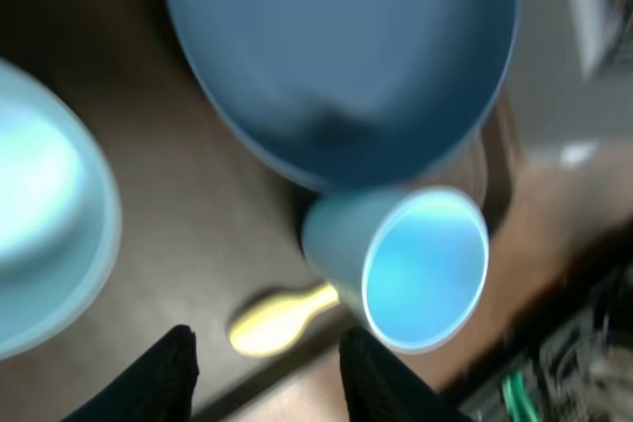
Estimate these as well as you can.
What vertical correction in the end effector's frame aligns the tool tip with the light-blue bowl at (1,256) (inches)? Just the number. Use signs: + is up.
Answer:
-1.2
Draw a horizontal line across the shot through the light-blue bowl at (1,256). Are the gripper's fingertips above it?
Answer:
no
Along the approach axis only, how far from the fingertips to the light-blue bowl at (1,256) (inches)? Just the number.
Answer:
3.4
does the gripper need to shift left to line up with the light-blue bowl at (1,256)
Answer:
yes
